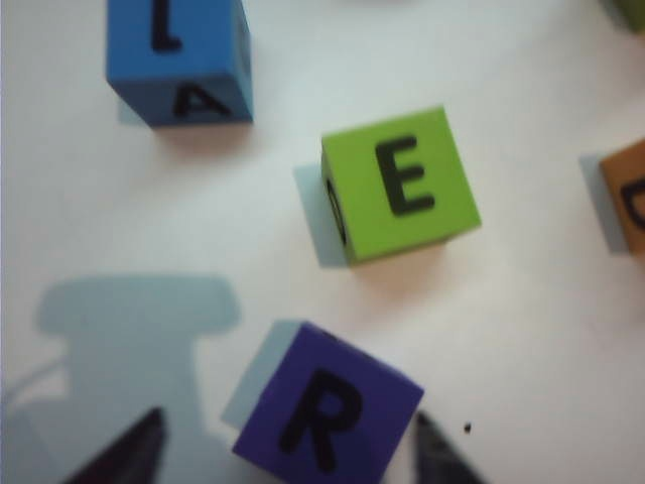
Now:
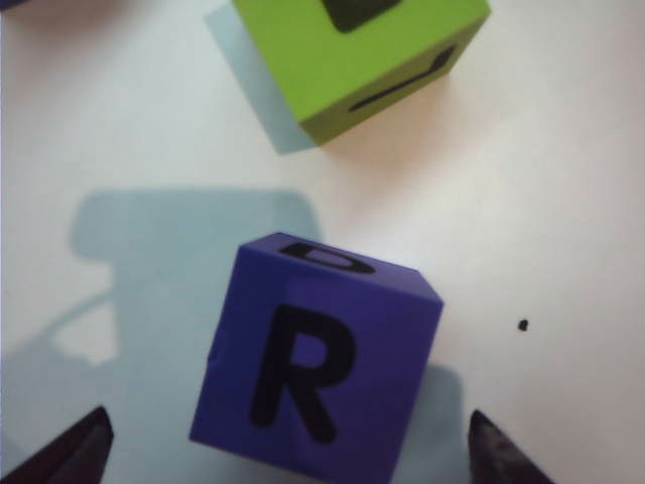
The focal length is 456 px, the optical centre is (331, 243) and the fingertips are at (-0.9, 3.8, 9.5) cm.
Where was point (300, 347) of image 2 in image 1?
[325, 401]
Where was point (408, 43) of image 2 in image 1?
[431, 230]
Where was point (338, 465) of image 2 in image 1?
out of view
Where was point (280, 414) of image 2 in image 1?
[300, 446]
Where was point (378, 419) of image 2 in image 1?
[366, 463]
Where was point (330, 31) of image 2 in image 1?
[388, 214]
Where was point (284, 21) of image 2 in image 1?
[363, 202]
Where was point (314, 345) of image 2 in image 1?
[335, 401]
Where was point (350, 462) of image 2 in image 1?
out of view
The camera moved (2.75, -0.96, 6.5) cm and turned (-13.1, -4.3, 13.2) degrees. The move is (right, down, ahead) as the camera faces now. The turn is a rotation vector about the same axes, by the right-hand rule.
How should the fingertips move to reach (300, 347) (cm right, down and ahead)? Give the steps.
In image 1: (325, 401)
Lens distortion: small
With the camera's turn undone = (325, 401) rotated by (13.1, 4.3, -13.2) degrees = (382, 286)
Shift in x = 382 - 300 = 82 px
Pixels from centre = 382 - 331 = 51 px
Depth = (focal length · move right - pixels from centre · move ahead) / shift = (456 · 2.75 - 51 · 6.5) / 82 = (1254 - 331.5) / 82 = 922.5 / 82 = 11.2 cm
Right of the camera = (x - centre x) · depth / focal length = (300 - 331) · 11.2 / 456 = -0.8 cm
Down from the camera = (y - centre y) · depth / focal length = (347 - 243) · 11.2 / 456 = 2.6 cm
From the fingertips = (right, down, depth) - fingertips = (-0.8, 2.6, 11.2) - (-0.9, 3.8, 9.5) = (0.1, -1.2, 1.7) cm
If I closed now, would that point be between the fingertips? no
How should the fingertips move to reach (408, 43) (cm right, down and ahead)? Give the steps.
In image 1: (431, 230)
Lens distortion: small
With the camera's turn undone = (431, 230) rotated by (13.1, 4.3, -13.2) degrees = (454, 94)
Shift in y = 94 - 43 = 51 px
Pixels from centre = 94 - 243 = -149 px
Depth = (focal length · move down - pixels from centre · move ahead) / shift = (456 · (-0.96) - (-149) · 6.5) / 51 = (-437.76 - (-968.5)) / 51 = 530.74 / 51 = 10.4 cm
Right of the camera = (x - centre x) · depth / focal length = (408 - 331) · 10.4 / 456 = 1.8 cm
Down from the camera = (y - centre y) · depth / focal length = (43 - 243) · 10.4 / 456 = -4.6 cm
From the fingertips = (right, down, depth) - fingertips = (1.8, -4.6, 10.4) - (-0.9, 3.8, 9.5) = (2.7, -8.4, 0.9) cm
If I closed now, would that point be between the fingertips? no
